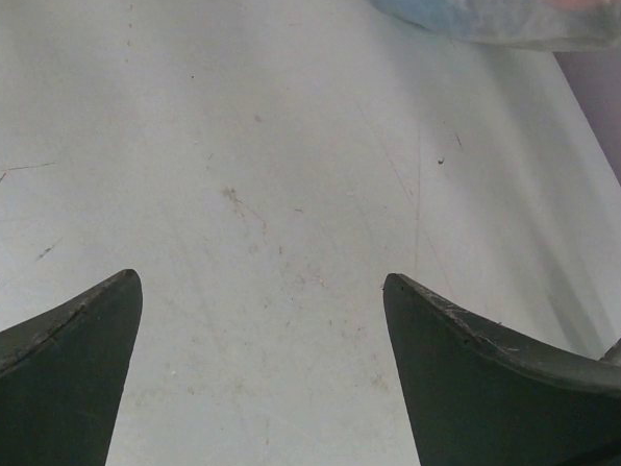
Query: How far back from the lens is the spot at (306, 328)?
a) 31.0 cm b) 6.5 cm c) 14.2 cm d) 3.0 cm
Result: a) 31.0 cm
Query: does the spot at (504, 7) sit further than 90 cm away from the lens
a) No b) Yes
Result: a) No
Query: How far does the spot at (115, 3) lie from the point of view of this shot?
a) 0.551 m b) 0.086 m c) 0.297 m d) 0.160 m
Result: c) 0.297 m
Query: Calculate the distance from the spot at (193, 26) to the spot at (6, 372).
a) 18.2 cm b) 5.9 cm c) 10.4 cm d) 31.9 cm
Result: d) 31.9 cm
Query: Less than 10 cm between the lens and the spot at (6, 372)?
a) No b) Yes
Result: b) Yes
